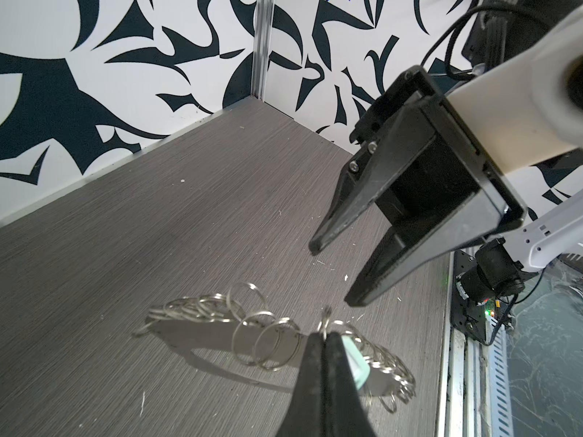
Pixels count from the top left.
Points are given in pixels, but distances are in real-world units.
The distance separating point [141, 283] and point [572, 39] is roughly 49 centimetres.
The image puts point [227, 398] at a depth of 34 centimetres.
Comparing point [399, 24] with point [358, 103], the object at greater depth is point [358, 103].
